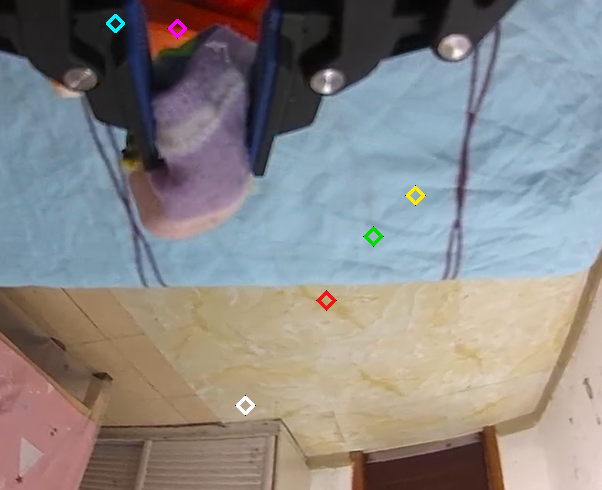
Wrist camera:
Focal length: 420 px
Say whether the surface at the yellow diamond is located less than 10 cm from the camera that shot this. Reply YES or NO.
NO

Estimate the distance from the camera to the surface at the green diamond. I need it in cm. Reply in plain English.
It's 25.8 cm away.

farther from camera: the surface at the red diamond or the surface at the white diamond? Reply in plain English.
That's the surface at the white diamond.

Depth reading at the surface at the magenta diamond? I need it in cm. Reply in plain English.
That's 14.7 cm.

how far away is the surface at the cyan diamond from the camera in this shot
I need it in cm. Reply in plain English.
Somewhere near 6.3 cm.

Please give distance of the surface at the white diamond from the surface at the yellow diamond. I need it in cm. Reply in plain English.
Estimated: 189.0 cm.

